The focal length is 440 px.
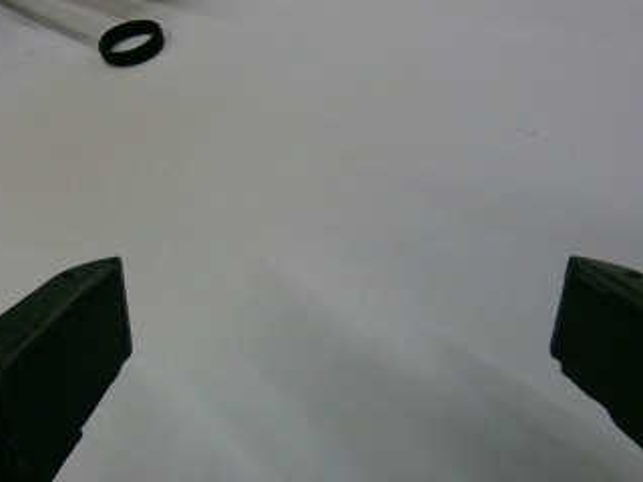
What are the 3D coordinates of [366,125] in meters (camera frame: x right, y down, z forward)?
(0.020, -0.053, 0.200)

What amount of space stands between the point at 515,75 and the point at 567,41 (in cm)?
3.8

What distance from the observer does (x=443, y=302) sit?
0.460 ft

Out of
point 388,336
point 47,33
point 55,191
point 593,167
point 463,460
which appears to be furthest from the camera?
point 47,33

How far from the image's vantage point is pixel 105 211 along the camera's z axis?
0.188 metres

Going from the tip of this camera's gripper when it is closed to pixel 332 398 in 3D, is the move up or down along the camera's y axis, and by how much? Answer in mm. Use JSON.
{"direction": "down", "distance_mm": 39}

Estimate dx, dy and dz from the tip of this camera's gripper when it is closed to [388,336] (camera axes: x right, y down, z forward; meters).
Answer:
(0.018, 0.023, 0.023)

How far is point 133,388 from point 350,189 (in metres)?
0.106

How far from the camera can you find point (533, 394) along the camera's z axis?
0.120 metres

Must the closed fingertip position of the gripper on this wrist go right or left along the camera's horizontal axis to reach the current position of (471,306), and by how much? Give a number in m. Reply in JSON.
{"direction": "right", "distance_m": 0.043}

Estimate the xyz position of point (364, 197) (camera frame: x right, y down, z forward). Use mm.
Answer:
(17, -17, 172)

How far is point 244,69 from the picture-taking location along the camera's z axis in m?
0.246

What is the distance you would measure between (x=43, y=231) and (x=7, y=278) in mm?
25

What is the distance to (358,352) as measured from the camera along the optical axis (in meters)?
0.133

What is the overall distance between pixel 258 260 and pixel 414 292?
57 mm

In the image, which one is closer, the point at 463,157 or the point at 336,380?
the point at 336,380

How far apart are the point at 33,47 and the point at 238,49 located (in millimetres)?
174

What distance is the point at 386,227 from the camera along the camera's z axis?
0.162 meters

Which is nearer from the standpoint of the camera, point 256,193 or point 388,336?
point 388,336

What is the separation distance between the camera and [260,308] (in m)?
0.148

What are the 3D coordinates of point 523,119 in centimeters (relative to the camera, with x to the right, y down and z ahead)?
(8.5, -5.1, 18.8)

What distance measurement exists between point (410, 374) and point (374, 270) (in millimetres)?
38

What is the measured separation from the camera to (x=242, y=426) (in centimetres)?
12.4

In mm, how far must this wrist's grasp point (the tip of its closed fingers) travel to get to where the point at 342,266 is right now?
42

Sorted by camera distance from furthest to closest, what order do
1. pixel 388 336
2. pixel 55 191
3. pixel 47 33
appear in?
1. pixel 47 33
2. pixel 55 191
3. pixel 388 336

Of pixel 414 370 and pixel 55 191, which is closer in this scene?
pixel 414 370

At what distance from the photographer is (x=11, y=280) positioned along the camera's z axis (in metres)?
0.171
